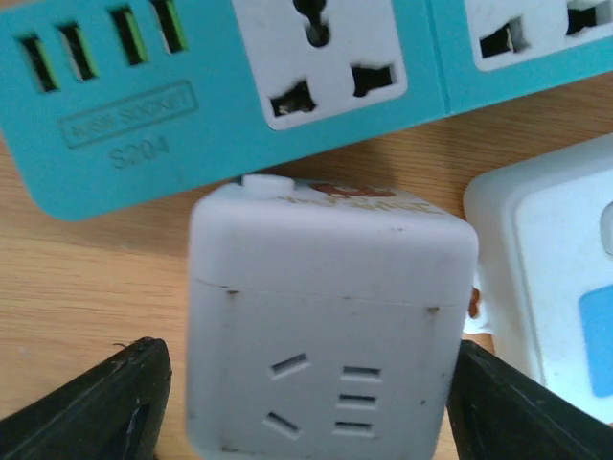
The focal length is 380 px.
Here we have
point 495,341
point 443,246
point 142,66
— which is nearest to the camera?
point 443,246

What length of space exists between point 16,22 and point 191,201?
0.061 m

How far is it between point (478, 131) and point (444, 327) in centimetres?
7.5

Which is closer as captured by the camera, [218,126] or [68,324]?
[218,126]

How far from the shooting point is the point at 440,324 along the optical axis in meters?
0.068

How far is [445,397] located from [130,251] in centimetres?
10.5

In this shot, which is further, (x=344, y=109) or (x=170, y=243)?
(x=170, y=243)

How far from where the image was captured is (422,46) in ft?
0.278

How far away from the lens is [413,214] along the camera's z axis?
69 millimetres

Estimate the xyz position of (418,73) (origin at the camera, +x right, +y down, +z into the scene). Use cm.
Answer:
(2.6, -3.6, 8.6)

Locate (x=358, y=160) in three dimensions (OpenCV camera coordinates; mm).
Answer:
(18, -21, 120)

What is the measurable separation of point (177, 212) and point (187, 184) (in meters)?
0.035

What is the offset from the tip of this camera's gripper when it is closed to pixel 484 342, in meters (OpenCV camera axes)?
(0.064, 0.007, 0.037)

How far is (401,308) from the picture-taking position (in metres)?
0.067

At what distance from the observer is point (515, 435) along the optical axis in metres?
0.064

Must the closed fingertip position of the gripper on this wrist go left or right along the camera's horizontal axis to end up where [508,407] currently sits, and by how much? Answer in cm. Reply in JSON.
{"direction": "right", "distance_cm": 3.5}

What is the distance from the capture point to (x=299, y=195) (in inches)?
3.15

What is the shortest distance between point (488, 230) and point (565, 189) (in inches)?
0.80

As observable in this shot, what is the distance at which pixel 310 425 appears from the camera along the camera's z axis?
7.3 cm

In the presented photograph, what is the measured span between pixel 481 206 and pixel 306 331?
2.64 inches

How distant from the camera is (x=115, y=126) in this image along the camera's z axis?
0.088 metres

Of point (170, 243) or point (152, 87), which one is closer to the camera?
point (152, 87)

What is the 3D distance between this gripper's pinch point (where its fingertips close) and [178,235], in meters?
0.061

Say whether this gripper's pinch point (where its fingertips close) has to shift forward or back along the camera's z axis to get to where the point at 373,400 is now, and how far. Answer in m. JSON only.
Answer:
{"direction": "back", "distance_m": 0.023}

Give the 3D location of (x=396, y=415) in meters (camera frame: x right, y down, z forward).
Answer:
(0.018, 0.037, 0.073)

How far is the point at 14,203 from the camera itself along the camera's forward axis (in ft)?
0.403

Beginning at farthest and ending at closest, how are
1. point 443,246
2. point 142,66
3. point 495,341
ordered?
point 495,341
point 142,66
point 443,246
